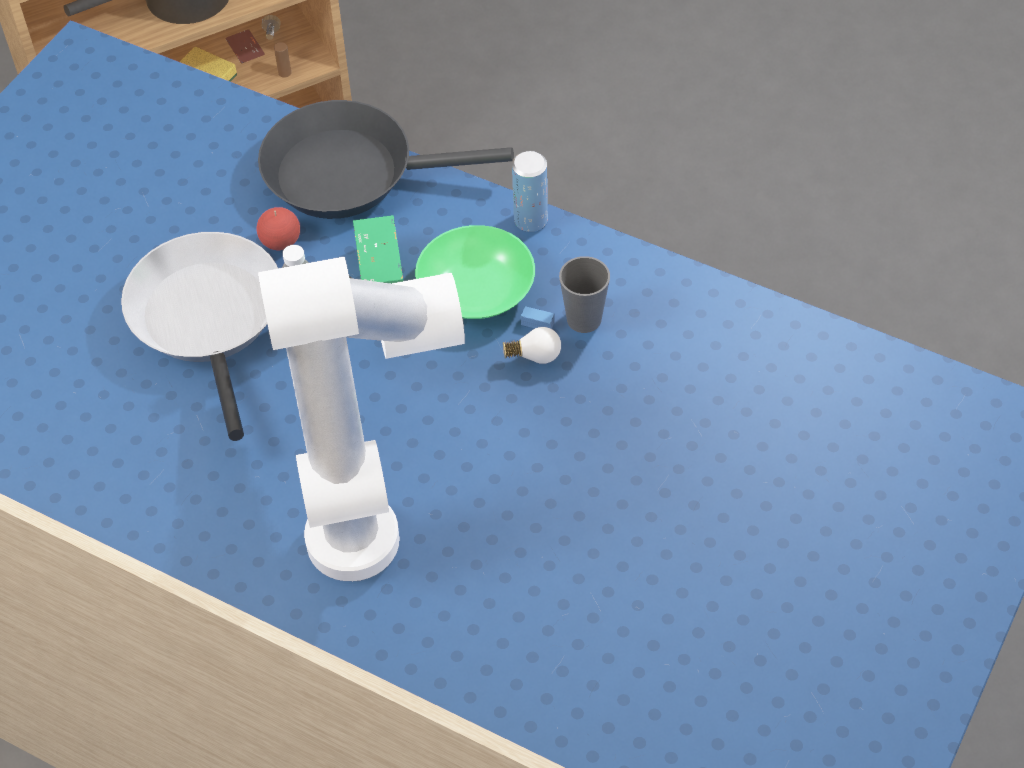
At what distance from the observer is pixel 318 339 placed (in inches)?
87.88

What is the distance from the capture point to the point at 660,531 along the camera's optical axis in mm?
2539

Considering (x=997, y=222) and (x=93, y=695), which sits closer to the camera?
(x=93, y=695)

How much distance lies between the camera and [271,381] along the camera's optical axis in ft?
8.882

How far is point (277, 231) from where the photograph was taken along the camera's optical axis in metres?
2.809

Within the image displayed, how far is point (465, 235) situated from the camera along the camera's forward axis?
111.11 inches

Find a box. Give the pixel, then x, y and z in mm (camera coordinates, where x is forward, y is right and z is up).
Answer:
(378, 250), at (2763, -201, 201)

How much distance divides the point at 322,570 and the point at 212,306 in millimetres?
508

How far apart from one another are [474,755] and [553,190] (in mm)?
2077

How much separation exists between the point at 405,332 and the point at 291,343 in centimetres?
19.6

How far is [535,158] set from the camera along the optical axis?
277.4cm

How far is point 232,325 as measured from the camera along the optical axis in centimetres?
276.6

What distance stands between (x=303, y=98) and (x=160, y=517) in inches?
64.86

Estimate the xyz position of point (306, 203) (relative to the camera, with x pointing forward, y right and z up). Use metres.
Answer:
(2.906, -0.325, 0.285)

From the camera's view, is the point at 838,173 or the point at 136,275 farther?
the point at 838,173

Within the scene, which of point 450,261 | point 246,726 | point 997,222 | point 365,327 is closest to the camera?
point 365,327

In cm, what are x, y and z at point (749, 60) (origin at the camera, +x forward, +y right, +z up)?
(437.9, 56.6, 77.1)

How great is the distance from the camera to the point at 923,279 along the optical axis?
397.3cm

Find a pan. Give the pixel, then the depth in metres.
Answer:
(346, 158), 2.961 metres
